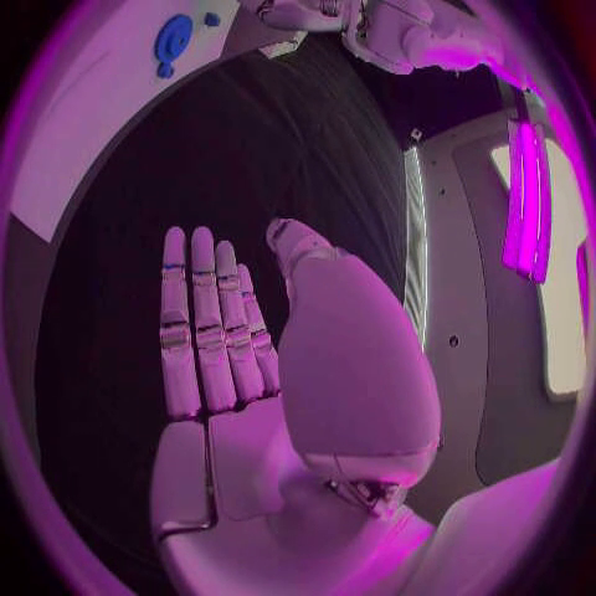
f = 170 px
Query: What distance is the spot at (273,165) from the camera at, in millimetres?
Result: 644 mm
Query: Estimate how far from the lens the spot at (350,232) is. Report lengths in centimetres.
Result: 90.6 cm
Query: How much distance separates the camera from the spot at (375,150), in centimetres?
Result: 118.7 cm
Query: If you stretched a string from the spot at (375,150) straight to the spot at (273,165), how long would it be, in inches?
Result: 45.6 in
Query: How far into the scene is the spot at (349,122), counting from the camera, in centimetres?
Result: 100.0 cm
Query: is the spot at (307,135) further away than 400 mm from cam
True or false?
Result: true
